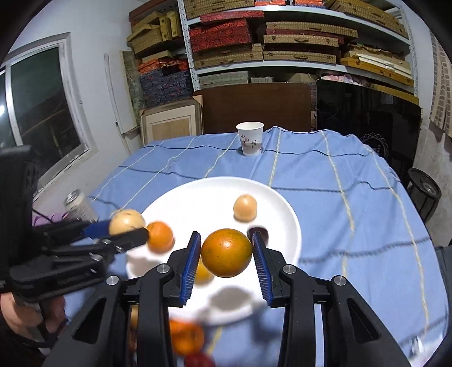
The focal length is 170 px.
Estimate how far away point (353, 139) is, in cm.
46.0
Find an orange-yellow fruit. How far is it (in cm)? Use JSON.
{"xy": [226, 250], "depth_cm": 10.7}
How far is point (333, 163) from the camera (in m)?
0.384
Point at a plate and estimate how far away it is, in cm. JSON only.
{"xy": [200, 205], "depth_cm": 31.8}
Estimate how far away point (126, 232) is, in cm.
13.6
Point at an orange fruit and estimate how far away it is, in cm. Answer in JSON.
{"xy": [160, 241], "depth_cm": 22.9}
